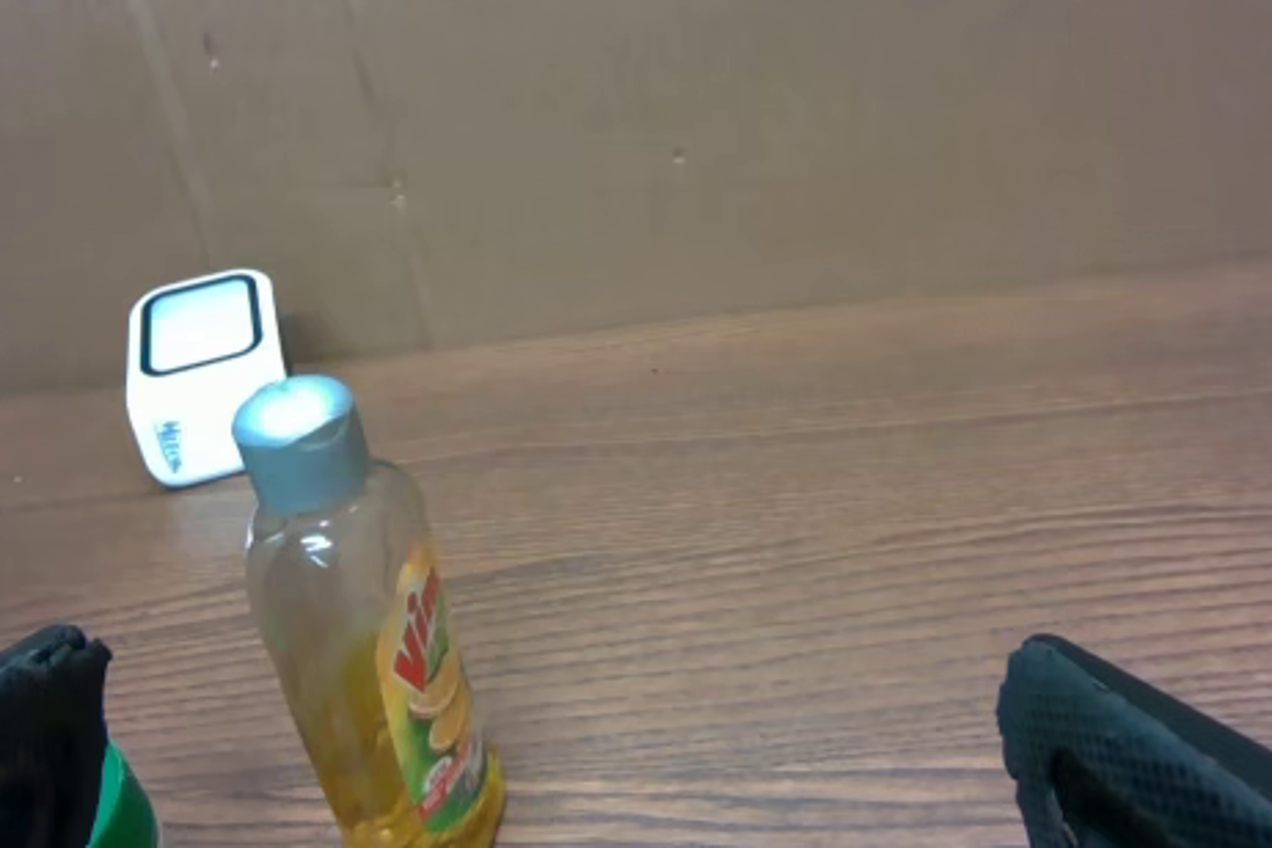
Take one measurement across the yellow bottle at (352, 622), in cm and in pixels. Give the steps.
Actual size ≈ 4.8 cm
Edges: (269, 648), (443, 595)
Size in the image = √((443 - 269)² + (648 - 595)²) = 182 px
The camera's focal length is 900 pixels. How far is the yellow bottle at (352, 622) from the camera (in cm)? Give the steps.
Depth = focal length · actual size / size in the image = 900 · 4.8 / 182 = 23.7 cm
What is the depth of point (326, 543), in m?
0.227
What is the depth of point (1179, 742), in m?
0.069
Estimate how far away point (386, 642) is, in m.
0.237
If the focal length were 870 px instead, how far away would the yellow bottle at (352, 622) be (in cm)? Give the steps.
Depth = focal length · actual size / size in the image = 870 · 4.8 / 182 = 22.9 cm
